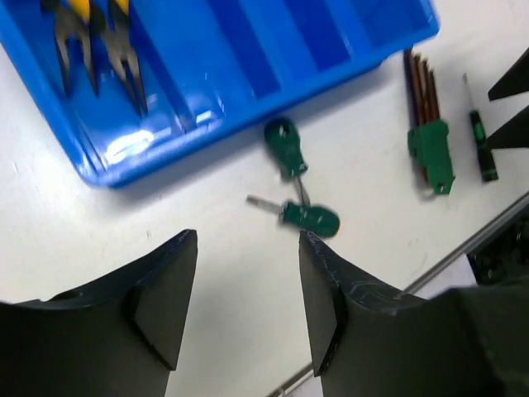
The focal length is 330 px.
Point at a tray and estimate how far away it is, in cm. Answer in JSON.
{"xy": [225, 64], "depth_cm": 32.4}
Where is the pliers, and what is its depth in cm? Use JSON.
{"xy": [70, 25], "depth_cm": 24.3}
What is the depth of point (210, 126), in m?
0.235
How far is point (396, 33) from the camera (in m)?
0.342
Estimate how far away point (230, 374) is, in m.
0.318
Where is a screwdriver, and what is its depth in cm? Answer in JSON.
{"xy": [320, 221], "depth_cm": 32.4}
